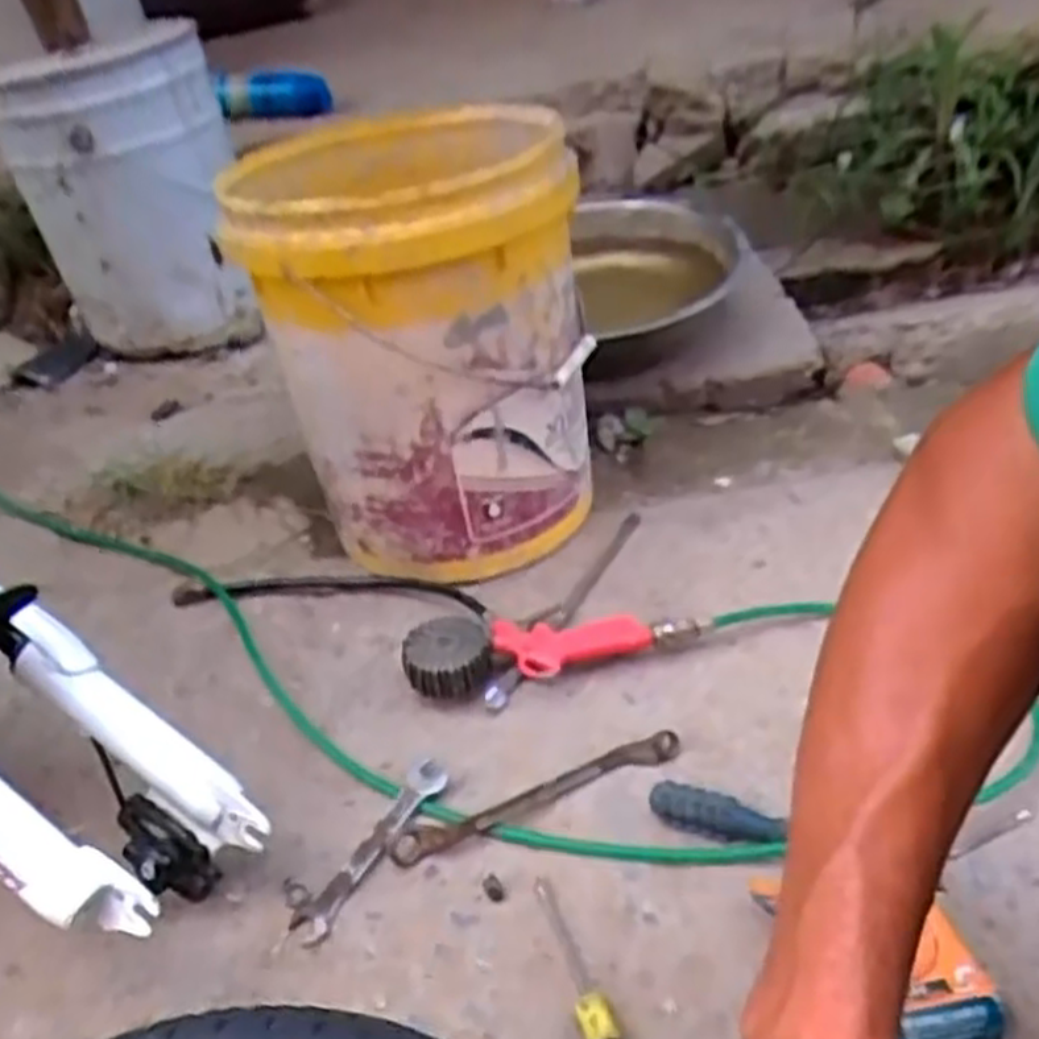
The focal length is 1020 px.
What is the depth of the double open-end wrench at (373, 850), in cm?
74.7
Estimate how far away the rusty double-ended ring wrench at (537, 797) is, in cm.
75.8
